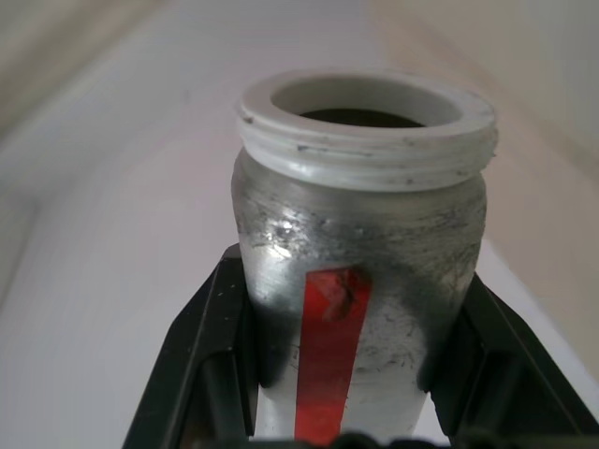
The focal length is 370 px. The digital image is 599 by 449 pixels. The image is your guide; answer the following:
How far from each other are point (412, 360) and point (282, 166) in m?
0.042

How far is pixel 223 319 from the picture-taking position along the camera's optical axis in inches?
2.50

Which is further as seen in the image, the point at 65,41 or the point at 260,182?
the point at 65,41

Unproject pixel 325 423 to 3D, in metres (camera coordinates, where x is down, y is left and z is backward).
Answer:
(0.040, -0.005, -0.074)

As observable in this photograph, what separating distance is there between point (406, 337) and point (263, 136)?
41mm

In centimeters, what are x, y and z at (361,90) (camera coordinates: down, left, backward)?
(-2.5, -1.1, -6.8)

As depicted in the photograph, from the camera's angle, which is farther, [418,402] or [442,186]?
[418,402]

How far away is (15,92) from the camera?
81.9 cm

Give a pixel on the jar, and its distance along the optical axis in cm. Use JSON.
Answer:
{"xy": [361, 253], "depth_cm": 5.5}

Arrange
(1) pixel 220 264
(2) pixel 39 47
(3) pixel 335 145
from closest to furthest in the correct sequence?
(3) pixel 335 145
(1) pixel 220 264
(2) pixel 39 47

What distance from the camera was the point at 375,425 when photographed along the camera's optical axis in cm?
7.6

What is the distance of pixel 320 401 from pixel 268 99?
0.057m

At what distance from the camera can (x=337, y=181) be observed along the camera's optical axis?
0.053 m

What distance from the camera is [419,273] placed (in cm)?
5.7

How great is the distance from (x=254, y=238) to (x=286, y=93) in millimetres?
26

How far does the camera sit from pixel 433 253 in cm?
5.7

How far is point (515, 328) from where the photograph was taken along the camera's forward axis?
0.209 ft

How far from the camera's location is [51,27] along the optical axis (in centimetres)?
79.4
